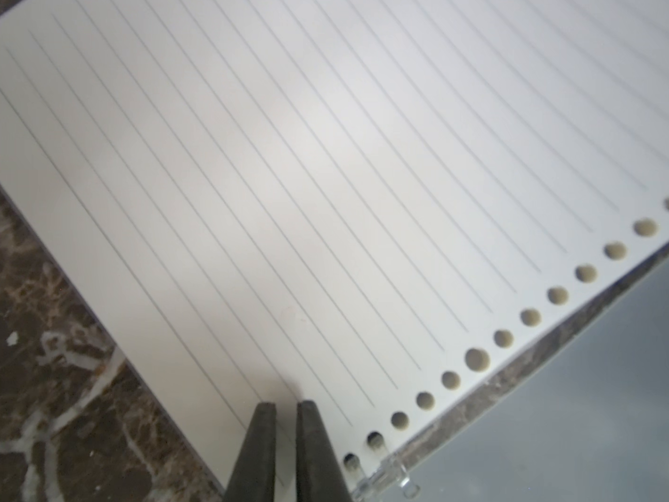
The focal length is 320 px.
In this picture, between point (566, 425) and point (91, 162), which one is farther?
point (566, 425)

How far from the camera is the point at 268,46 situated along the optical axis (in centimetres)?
9.6

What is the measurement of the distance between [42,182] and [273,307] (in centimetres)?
8.0

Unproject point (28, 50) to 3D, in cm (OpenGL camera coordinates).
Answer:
(-9.5, 5.8, -8.3)

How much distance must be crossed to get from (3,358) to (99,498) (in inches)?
1.98

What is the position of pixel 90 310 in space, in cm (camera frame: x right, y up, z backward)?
(-7.5, -1.7, -8.8)

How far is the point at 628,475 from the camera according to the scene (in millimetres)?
118

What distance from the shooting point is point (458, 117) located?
4.19 inches

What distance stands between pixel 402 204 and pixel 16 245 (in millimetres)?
121

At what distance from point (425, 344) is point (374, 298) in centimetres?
2.1

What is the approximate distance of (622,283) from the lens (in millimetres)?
117

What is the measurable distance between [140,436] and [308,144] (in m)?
0.100

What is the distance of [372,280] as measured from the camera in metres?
0.103

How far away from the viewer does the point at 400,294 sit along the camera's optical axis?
10.4 centimetres

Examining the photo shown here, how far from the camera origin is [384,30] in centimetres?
10.2

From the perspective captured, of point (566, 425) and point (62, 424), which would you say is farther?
point (566, 425)

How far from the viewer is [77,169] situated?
3.39 inches

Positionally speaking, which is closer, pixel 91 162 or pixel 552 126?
pixel 91 162

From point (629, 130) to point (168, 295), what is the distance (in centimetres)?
15.4

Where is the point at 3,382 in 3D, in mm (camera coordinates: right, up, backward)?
(-102, -38, -84)

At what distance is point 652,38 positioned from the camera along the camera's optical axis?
0.384ft
